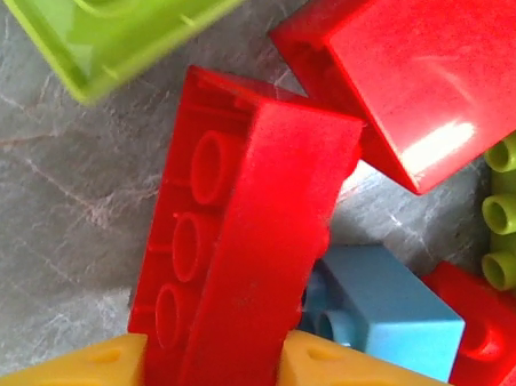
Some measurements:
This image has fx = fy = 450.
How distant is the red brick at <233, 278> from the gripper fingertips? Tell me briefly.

Right now, the red brick at <233, 278> is 31 mm from the gripper tips.

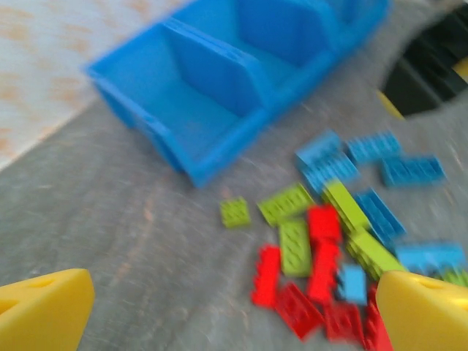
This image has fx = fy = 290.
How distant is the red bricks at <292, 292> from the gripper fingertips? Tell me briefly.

Right now, the red bricks at <292, 292> is 237 mm from the gripper tips.

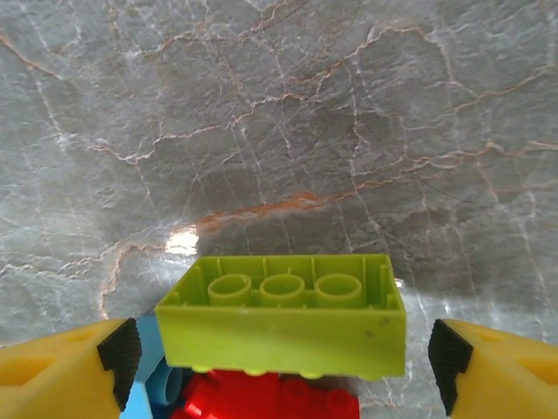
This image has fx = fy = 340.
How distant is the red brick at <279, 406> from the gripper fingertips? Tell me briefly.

Right now, the red brick at <279, 406> is 35 mm from the gripper tips.

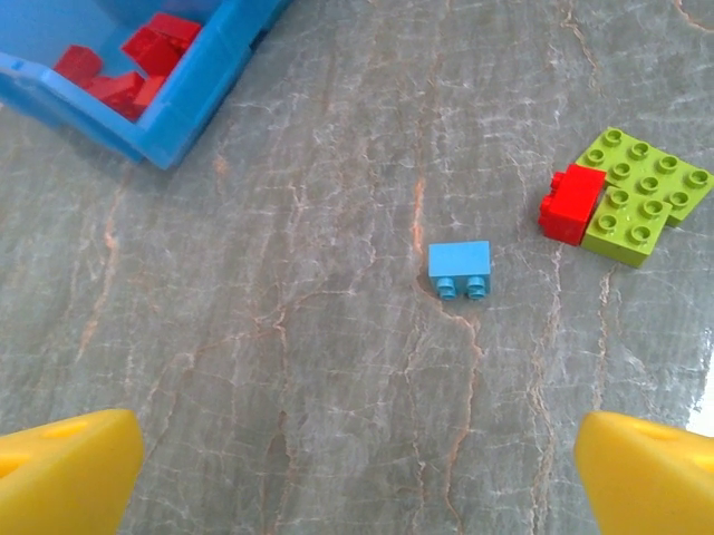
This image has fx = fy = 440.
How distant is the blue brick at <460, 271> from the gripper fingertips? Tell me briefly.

Right now, the blue brick at <460, 271> is 153 mm from the gripper tips.

